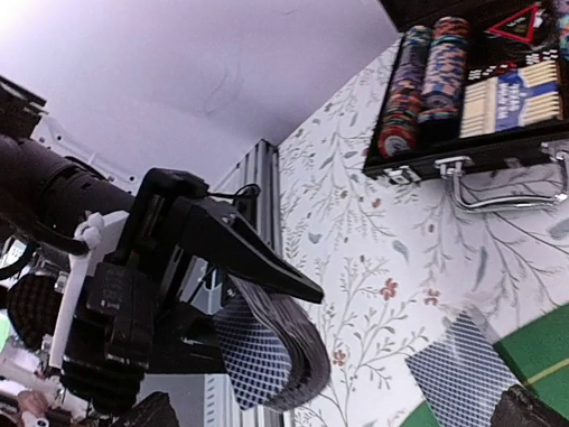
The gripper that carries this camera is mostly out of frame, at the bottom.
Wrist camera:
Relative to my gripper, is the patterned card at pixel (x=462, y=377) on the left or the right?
Right for the patterned card at pixel (x=462, y=377).
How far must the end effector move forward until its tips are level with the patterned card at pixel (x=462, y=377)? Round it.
4in forward.
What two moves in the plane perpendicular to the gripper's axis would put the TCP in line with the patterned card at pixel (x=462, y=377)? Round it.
You'd move 3in right and 4in down.
